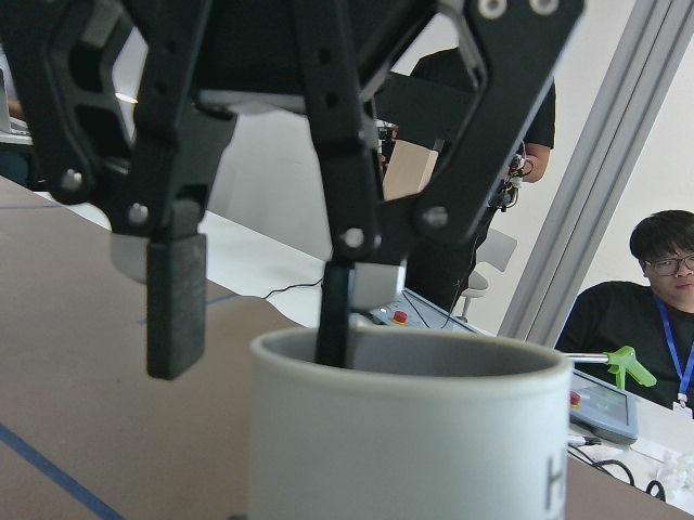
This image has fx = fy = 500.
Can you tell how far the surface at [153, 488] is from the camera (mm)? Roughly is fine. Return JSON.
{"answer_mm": 365}

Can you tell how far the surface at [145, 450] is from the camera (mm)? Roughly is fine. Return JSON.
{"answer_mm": 398}

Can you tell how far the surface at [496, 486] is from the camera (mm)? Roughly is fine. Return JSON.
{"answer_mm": 103}

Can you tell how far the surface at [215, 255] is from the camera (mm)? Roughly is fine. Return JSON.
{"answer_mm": 1234}

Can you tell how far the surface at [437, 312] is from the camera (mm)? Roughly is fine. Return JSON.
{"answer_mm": 1218}

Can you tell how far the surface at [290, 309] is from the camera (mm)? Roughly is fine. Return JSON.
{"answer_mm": 1045}

